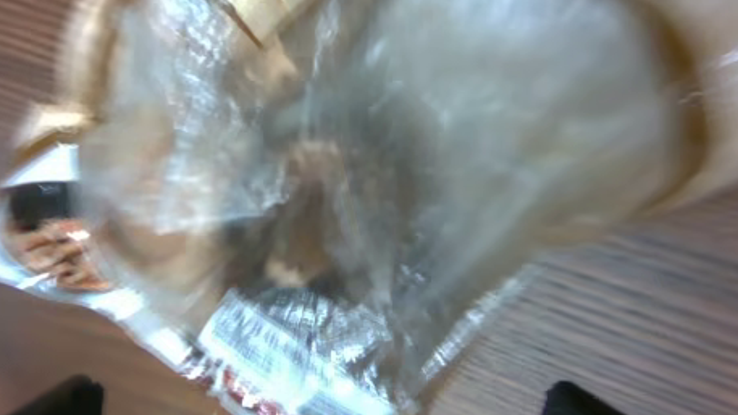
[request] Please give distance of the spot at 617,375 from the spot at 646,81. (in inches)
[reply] Roughly 2.8 inches.
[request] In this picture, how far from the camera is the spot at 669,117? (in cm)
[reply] Roughly 10.4 centimetres.
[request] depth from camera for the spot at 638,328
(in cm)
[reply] Roughly 12.4 centimetres.
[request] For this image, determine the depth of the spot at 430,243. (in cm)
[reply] Roughly 9.8 centimetres.
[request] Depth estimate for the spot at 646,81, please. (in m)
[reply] Roughly 0.103 metres.
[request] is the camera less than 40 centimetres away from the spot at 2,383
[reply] Yep.
